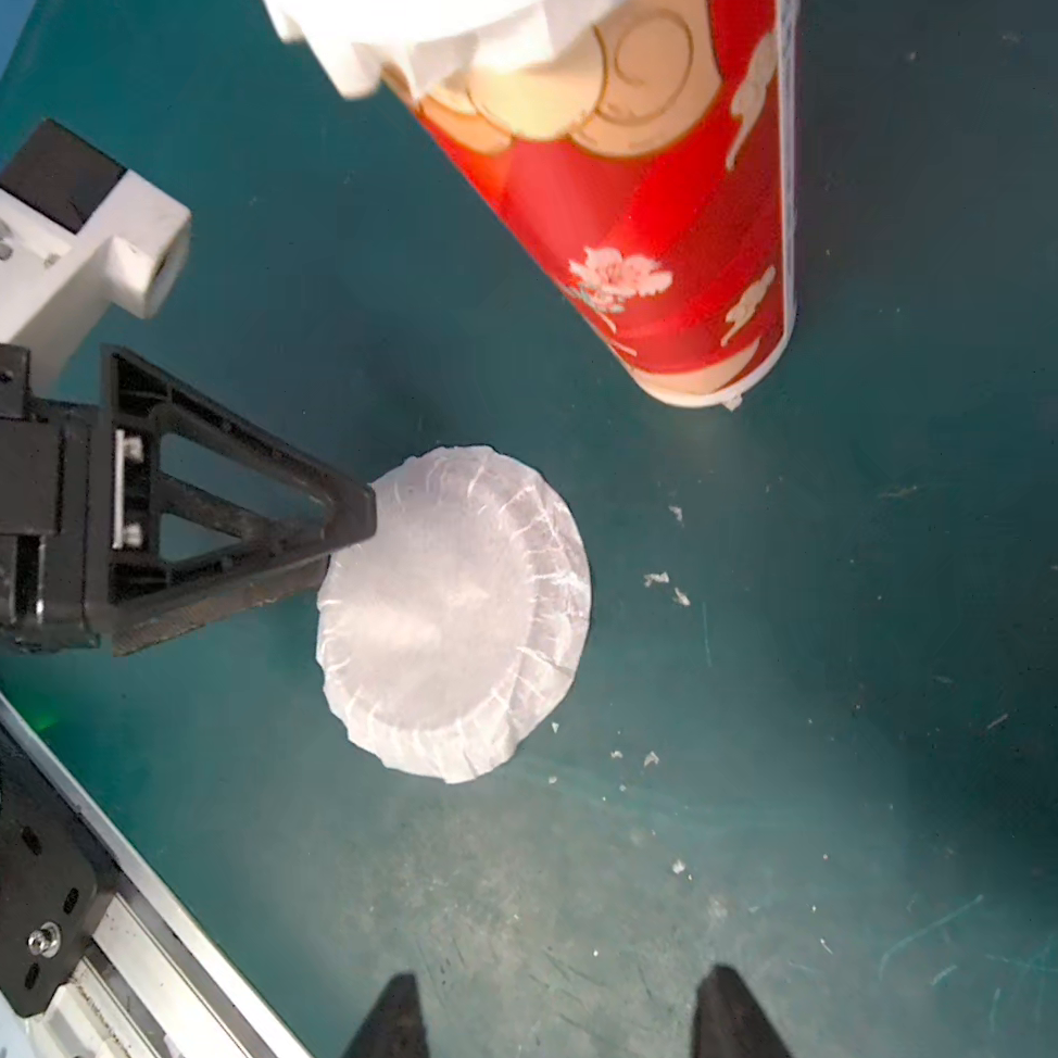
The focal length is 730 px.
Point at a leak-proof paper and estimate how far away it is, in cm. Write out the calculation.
Location: (455, 624)
Edge pixels: (376, 757), (536, 470)
Size in the image = sqrt((536 - 376)**2 + (757 - 470)**2) = 329 px
Physical size ~ 11.6 cm
Depth = focal length * physical size / size in the image = 730 * 11.6 / 329 = 25.7 cm
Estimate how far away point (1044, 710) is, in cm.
20.2
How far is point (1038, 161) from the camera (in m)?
0.223
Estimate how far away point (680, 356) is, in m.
0.208
